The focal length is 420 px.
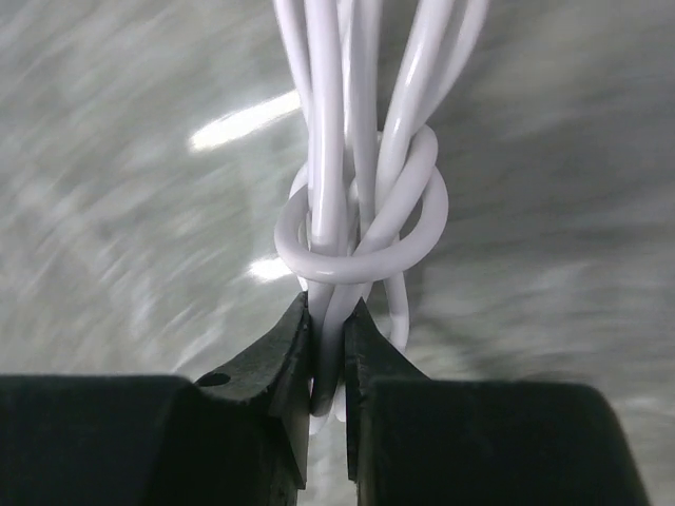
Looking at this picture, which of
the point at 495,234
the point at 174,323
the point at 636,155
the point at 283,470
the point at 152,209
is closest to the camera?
the point at 283,470

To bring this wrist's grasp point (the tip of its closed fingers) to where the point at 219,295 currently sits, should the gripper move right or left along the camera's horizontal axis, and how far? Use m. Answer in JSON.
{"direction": "left", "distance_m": 0.056}

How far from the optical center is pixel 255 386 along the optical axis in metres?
0.069

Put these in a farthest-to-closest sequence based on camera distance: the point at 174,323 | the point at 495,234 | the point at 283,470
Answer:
the point at 174,323
the point at 495,234
the point at 283,470

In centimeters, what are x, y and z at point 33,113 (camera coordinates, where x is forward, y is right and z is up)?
(18.4, -14.0, 6.2)

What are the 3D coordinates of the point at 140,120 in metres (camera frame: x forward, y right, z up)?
(0.170, -0.085, 0.054)

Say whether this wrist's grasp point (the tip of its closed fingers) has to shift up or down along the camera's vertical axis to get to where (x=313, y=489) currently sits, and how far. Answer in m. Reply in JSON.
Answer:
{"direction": "down", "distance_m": 0.120}

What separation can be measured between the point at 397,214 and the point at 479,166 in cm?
5.3

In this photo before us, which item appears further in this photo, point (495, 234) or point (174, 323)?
point (174, 323)

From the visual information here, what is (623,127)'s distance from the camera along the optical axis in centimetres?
12.6

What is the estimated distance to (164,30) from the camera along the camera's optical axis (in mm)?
151

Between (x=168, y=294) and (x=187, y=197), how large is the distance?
5.9 cm

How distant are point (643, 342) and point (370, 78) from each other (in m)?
0.139

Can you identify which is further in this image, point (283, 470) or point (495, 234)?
point (495, 234)

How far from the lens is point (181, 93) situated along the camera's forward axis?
6.31 inches

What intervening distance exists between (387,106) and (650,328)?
0.411 ft

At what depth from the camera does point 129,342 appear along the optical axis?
0.779 feet

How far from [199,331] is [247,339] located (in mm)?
28

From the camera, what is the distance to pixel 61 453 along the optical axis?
3.0cm

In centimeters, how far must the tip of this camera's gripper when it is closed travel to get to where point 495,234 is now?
6.5

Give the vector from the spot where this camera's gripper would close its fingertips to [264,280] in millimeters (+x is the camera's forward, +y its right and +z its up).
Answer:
(41, -32, 5)

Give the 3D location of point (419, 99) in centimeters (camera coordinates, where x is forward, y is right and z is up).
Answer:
(10.2, 1.8, 3.7)

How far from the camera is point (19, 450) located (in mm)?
31

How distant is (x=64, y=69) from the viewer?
0.556ft

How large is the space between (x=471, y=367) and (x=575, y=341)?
43mm

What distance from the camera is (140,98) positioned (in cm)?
16.6

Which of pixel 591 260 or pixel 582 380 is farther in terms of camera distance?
pixel 582 380
